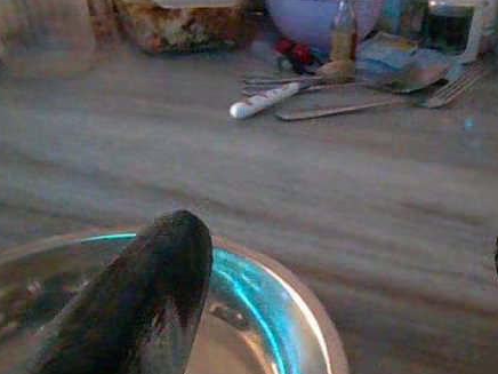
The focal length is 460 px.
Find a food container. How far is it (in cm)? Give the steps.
Position in the image: (175, 10)
Endpoints: (118, 10), (246, 10)
Size in the image = 246 - 118 = 128 px
Actual size ≈ 12.5 cm
Depth = focal length · actual size / size in the image = 460 · 12.5 / 128 = 44.9 cm
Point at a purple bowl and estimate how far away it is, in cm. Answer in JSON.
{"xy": [289, 6], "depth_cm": 47.5}
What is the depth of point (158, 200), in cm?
24.1
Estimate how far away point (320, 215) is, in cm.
23.6
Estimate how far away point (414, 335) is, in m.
0.172
